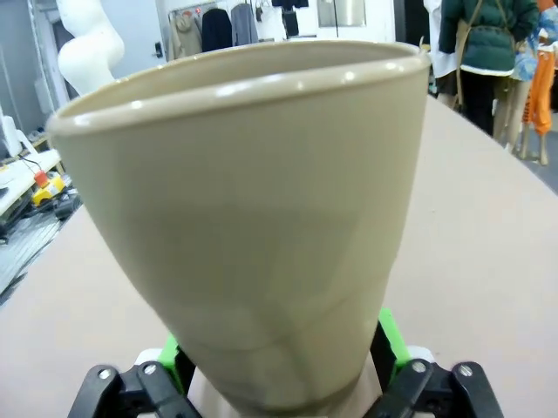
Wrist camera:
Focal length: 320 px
Which object, the spot at pixel [506, 60] or the spot at pixel [223, 36], has more distance to the camera? Tell me briefly. Answer: The spot at pixel [223, 36] lies farther out.
Checking: how far is the spot at pixel [91, 362] from my camera right now? (Unit: mm) Tell me briefly. Answer: The depth is 174mm.
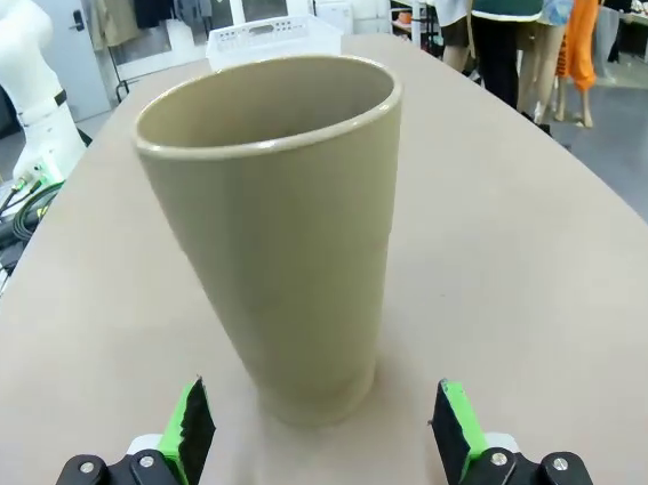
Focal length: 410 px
Which object, the spot at pixel [201, 204] or the spot at pixel [138, 66], has more distance to the camera? Tell me briefly. Answer: The spot at pixel [138, 66] lies farther out.
Checking: how far is the spot at pixel [137, 179] from my camera right now? (Unit: mm) Tell me briefly. Answer: The depth is 431mm.
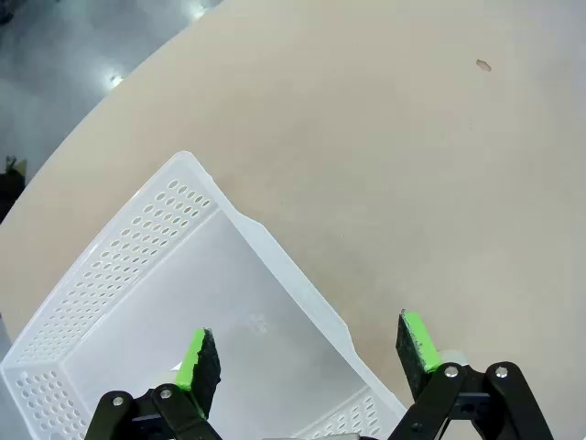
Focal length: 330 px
Which object, the spot at pixel [104, 61] or the spot at pixel [108, 135], has more distance to the camera? Tell me briefly. Answer: The spot at pixel [104, 61] lies farther out.
Checking: how far is the spot at pixel [294, 412] from my camera right now? (Unit: mm) Tell me briefly. Answer: The depth is 230mm.
